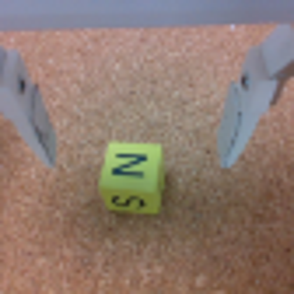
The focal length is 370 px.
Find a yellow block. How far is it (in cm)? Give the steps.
Position in the image: (131, 176)
Endpoints: (131, 145), (131, 211)
Apparent size = 211 - 145 = 66 px
Real size ≈ 4.2 cm
Depth = focal length * real size / apparent size = 370 * 4.2 / 66 = 23.5 cm
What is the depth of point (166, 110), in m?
0.296
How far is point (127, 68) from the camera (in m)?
0.328
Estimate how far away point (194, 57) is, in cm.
32.9
